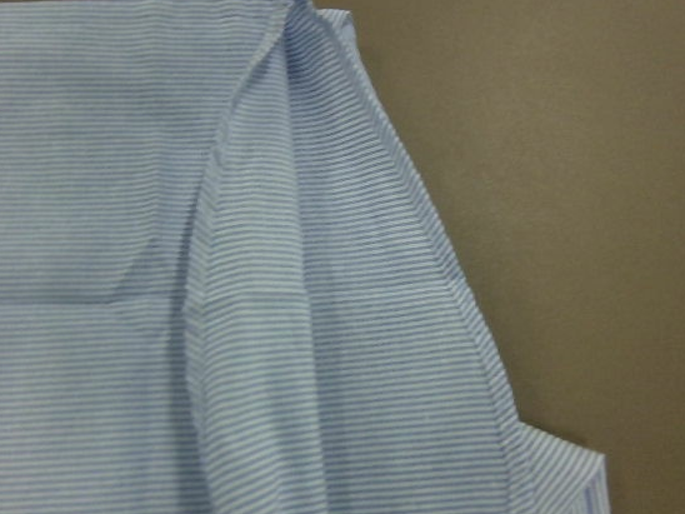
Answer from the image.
Question: What's the z-distance of the spot at pixel <104, 400> from the camera?
Answer: 8.4 inches

Question: Please tell me the depth of the spot at pixel <633, 350> as seen from the camera.
Answer: 9.2 inches

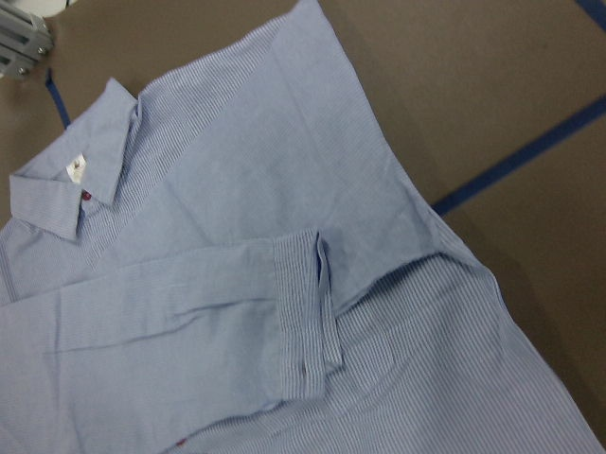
Question: What's the z-distance of the spot at pixel <247, 85> from the camera?
Answer: 14.1 inches

Question: Please tell me the depth of the spot at pixel <308, 91> as seen from the camera.
Answer: 13.1 inches

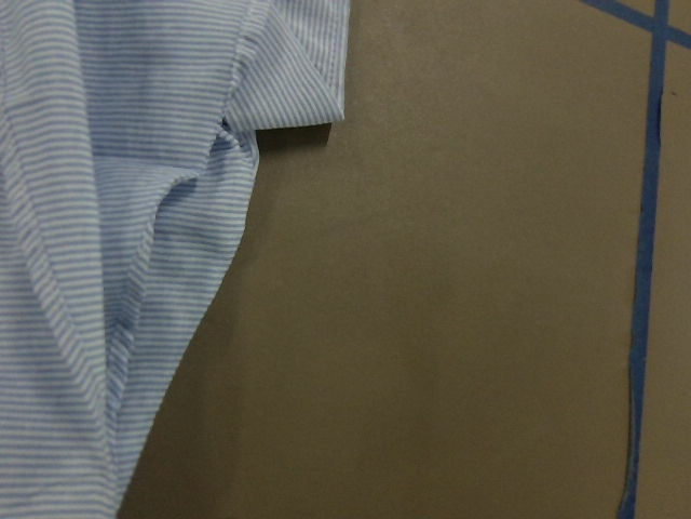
Question: What's the z-distance of the spot at pixel <501, 412> from the camera?
Answer: 8.4 inches

Question: Please tell me the depth of the spot at pixel <266, 103> as seen from the camera.
Answer: 8.1 inches

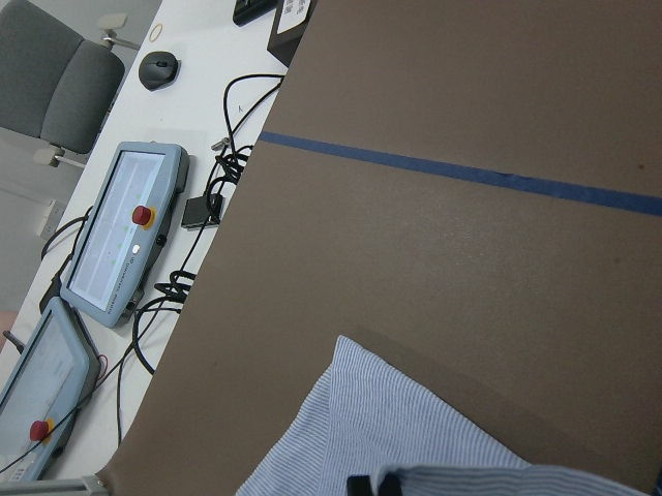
Question: What's the z-distance of the spot at pixel <279, 119> from the camera?
Answer: 19.0 inches

Question: Please tell me the depth of the spot at pixel <19, 427> as seen from the camera.
Answer: 30.4 inches

